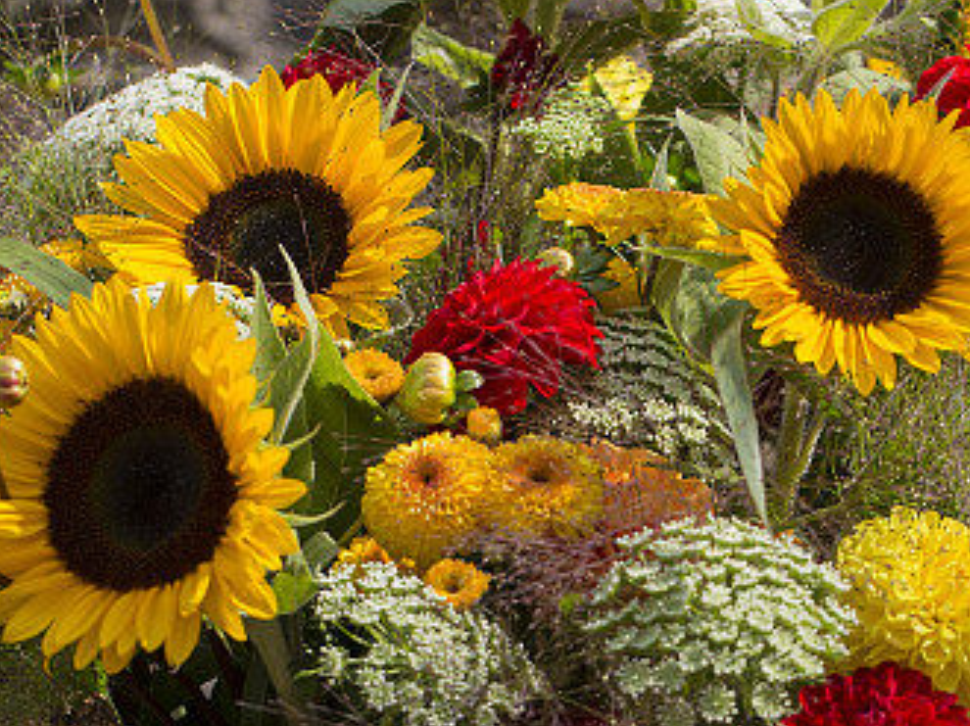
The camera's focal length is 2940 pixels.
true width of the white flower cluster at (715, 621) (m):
0.088
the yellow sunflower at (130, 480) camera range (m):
1.013
